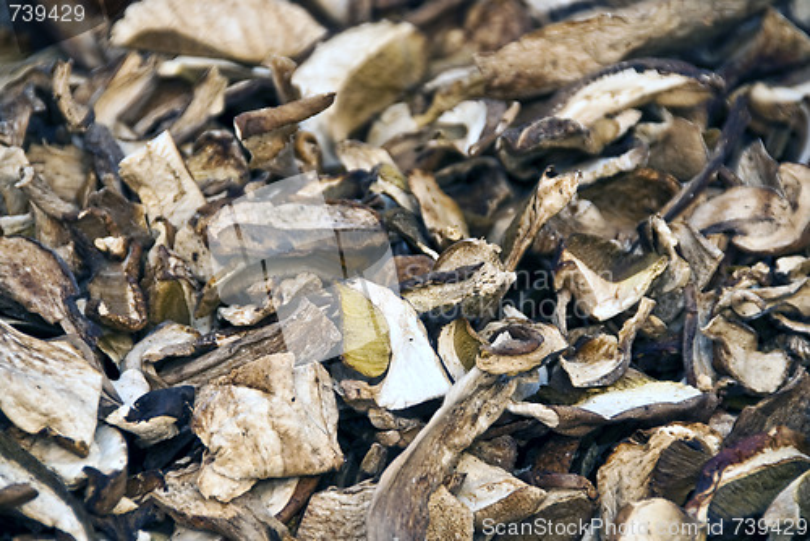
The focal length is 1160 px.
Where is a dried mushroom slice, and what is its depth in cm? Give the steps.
Pixel: (626, 404)
Opposite edges: (546, 408), (713, 396)
Size in pixels = sqrt((713 - 546)^2 + (408 - 396)^2) = 167 px
Real size: about 3.9 cm
Distance from the camera = focal length * real size / size in pixels = 1160 * 3.9 / 167 = 27.1 cm
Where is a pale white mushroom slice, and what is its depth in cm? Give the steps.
Pixel: (266, 425)
Opposite edges: (198, 480), (331, 389)
Size in pixels = sqrt((331 - 198)^2 + (480 - 389)^2) = 161 px
Real size: about 3.5 cm
Distance from the camera = focal length * real size / size in pixels = 1160 * 3.5 / 161 = 25.2 cm
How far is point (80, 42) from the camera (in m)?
0.347
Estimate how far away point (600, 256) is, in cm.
30.1
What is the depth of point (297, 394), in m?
0.258
